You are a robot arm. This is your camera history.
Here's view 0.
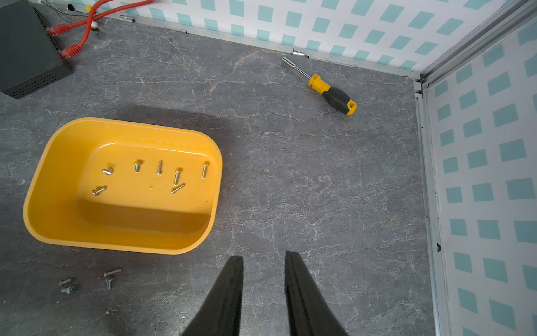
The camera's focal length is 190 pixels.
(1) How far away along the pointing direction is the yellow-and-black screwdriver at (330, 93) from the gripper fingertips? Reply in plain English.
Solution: The yellow-and-black screwdriver at (330, 93) lies ahead of the gripper tips, along the gripper axis, by 34.4 centimeters.
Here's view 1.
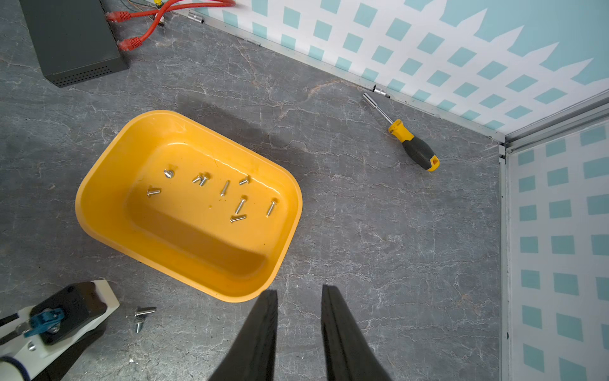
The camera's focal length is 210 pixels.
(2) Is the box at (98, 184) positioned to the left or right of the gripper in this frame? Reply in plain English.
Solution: Measured against the claw, the box at (98, 184) lies left.
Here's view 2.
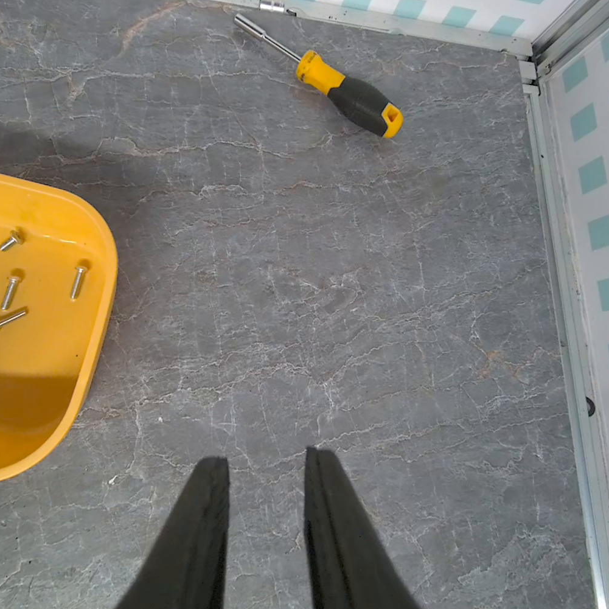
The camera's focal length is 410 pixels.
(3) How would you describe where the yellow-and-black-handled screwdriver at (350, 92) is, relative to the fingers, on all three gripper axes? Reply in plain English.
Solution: In the end effector's own frame, reaching the yellow-and-black-handled screwdriver at (350, 92) takes a move of 7.4 centimeters to the right, 4.5 centimeters up and 34.2 centimeters forward.
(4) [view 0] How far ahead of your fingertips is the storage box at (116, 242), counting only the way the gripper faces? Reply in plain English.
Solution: Along the gripper's pointing direction, the storage box at (116, 242) lies ahead of the fingertips by 12.0 centimeters.
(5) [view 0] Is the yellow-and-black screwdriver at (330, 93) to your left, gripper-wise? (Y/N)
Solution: N
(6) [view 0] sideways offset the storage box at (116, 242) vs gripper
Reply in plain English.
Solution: To be in line with the storage box at (116, 242), the fingertips should slide 20.5 centimeters to the left.
